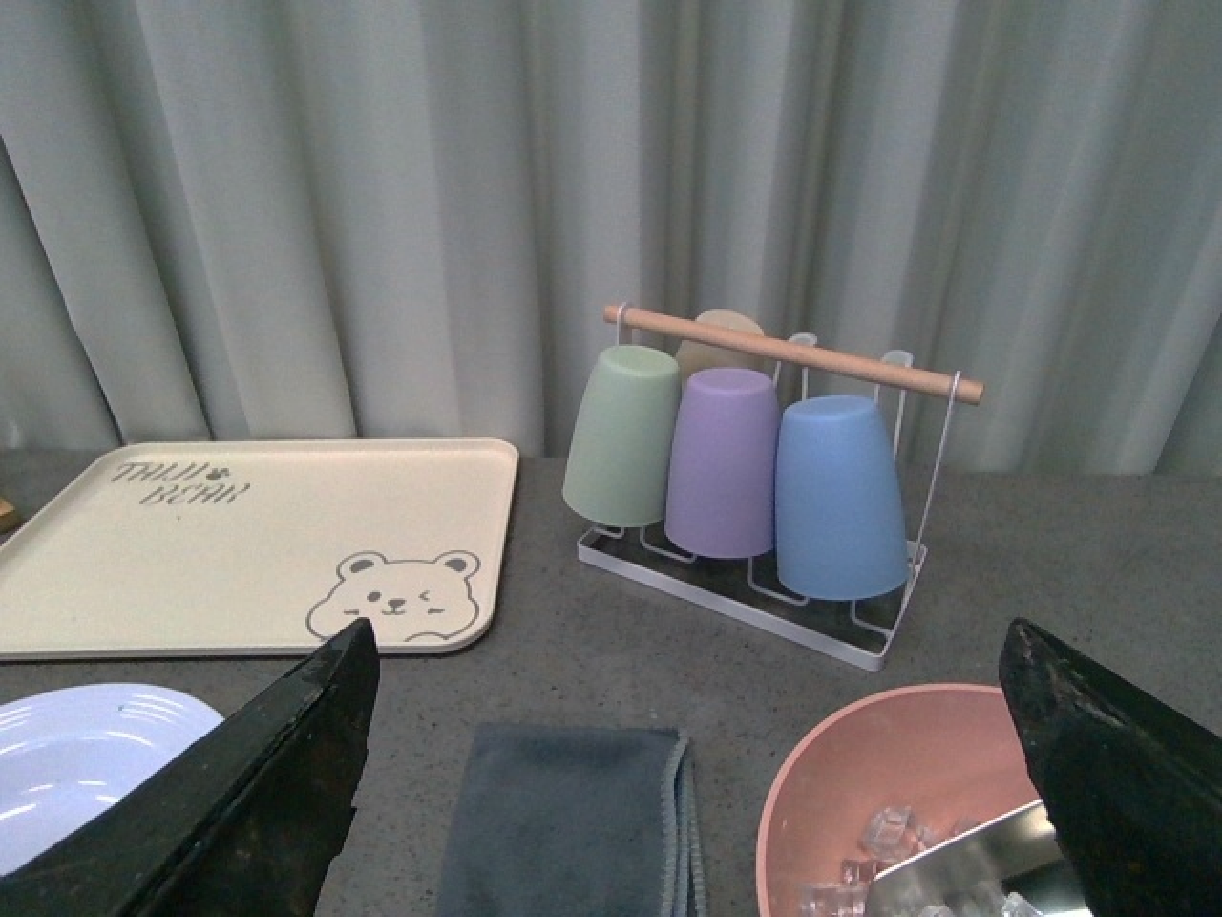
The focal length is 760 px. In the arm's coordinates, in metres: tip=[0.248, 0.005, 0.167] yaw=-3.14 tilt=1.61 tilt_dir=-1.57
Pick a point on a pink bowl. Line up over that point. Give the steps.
Pink bowl: at (917, 803)
Spot straight below the gripper: below the picture
Offset right in the picture ≈ 0.126 m
Offset up in the picture ≈ 0.158 m
Picture right, in the arm's axes = (cos(yaw), sin(yaw)) = (cos(-3.14), sin(-3.14)) = (-1.000, -0.002)
Picture up, in the arm's axes = (-sin(yaw), cos(yaw)) = (0.002, -1.000)
Move = offset right * picture right + offset up * picture up = 0.126 * (-1.000, -0.002) + 0.158 * (0.002, -1.000) = (-0.126, -0.158) m
Target = tip + move = (0.248, 0.005) + (-0.126, -0.158) = (0.122, -0.153) m
Distance to move = sqrt((-0.126)^2 + (-0.158)^2) = 0.202 m
Already lined up (within 0.02 m)? 0.202 >= 0.02, so no
